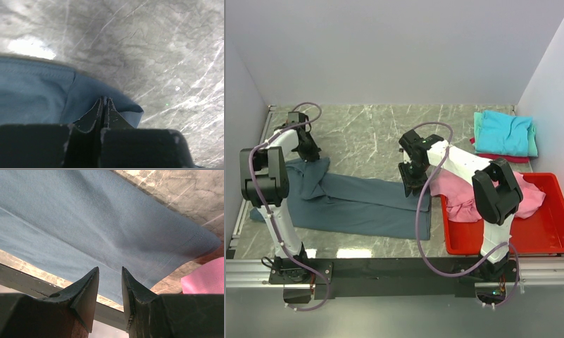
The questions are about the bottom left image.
i need the depth for the cloth at pixel <98, 222>
Use cm. Digits only.
17.0

If the gripper were to line up with the cloth at pixel <98, 222>, would it shift left or right?
left

